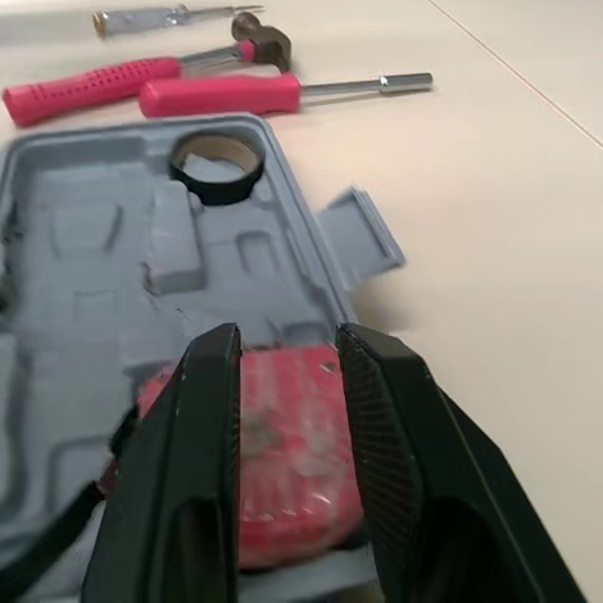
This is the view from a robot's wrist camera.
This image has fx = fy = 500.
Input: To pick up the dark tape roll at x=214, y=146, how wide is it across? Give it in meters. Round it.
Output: Around 0.04 m.
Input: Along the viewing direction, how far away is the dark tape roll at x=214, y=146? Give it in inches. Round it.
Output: Around 9 in.
